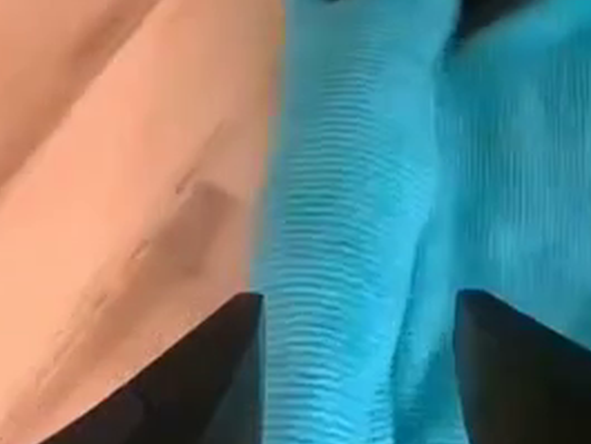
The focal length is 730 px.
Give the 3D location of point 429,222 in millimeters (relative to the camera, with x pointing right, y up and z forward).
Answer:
(35, 0, 191)

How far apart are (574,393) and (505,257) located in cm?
12.1

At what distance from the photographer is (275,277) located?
0.518ft

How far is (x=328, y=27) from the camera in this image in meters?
0.18

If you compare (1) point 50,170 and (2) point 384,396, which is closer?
(2) point 384,396

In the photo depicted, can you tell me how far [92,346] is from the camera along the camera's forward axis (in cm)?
18.4

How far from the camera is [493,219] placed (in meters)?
0.19

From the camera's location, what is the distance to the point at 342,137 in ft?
0.55

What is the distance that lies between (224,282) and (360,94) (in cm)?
6.0

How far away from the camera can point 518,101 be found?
0.20m

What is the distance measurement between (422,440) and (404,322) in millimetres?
28

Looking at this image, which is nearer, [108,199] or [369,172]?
[369,172]

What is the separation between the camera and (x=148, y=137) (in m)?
0.20

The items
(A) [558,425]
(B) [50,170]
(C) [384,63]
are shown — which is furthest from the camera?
(B) [50,170]

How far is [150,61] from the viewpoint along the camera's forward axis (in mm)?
212

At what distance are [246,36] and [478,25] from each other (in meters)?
0.07

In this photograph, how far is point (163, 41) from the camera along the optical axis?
215mm

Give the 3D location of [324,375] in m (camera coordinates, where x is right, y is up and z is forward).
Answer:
(0.006, -0.032, 0.150)

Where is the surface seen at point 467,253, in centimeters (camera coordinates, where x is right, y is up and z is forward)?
(4.5, -0.8, 19.0)

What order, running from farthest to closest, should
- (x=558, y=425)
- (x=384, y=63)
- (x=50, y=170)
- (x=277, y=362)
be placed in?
(x=50, y=170) → (x=384, y=63) → (x=277, y=362) → (x=558, y=425)

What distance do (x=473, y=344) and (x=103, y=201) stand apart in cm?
13.0

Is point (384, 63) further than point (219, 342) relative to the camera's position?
Yes

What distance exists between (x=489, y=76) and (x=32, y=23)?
13.7 cm
